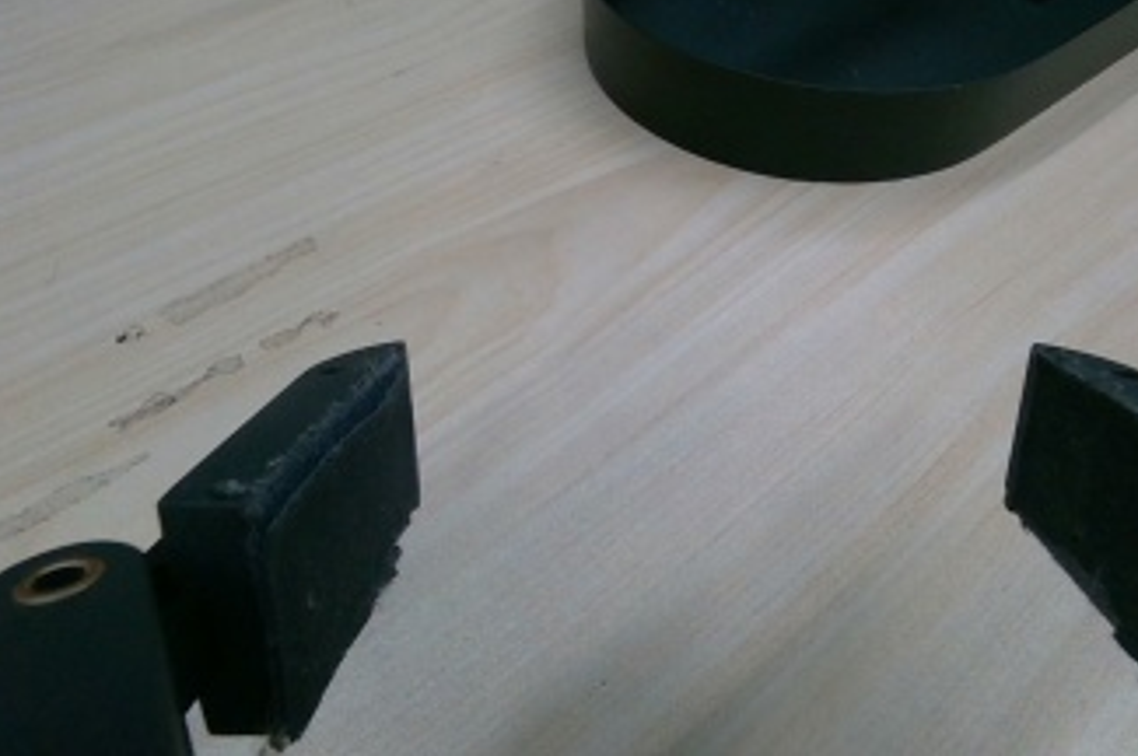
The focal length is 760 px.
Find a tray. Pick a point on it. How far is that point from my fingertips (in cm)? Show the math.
Where the fingertips would meet: pixel (712, 386), depth ≈ 11.4 cm
Tray: pixel (849, 110), depth ≈ 20.3 cm
Ahead = object depth - fingertip depth = 20.3 - 11.4 = 8.9 cm
Right of the fingertips ≈ 4.4 cm
Down from the fingertips ≈ -6.8 cm
Total distance = √(ahead² + right² + down²) = √(8.9² + 4.4² + (-6.8)²) = 12.0 cm
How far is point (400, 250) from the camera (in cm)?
20.3
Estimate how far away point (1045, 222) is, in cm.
21.5
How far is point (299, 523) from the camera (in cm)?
6.8
